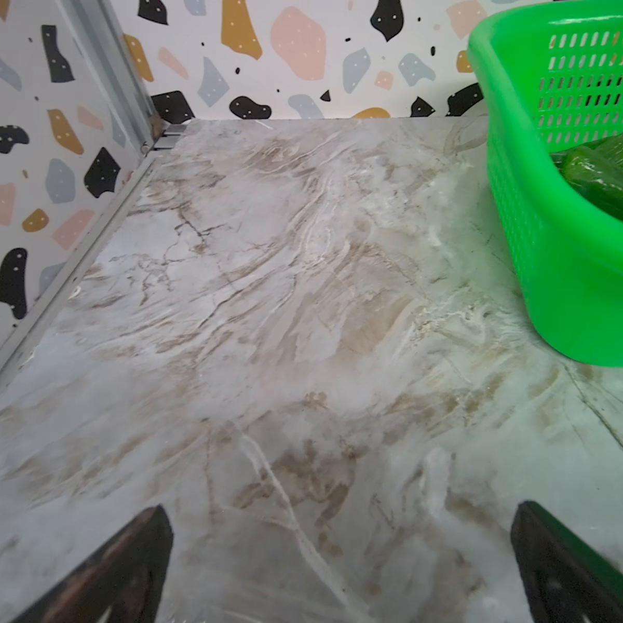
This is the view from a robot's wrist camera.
which direction should the robot hand go, and how much, to face the green basket at pixel (606, 302) straight on
Measure in millimetres.
112 mm to the right, 28 mm up
Compute the distance along the gripper's forward axis from the finger tips to the green basket at pixel (606, 302). Measure in millimetres.
74 mm
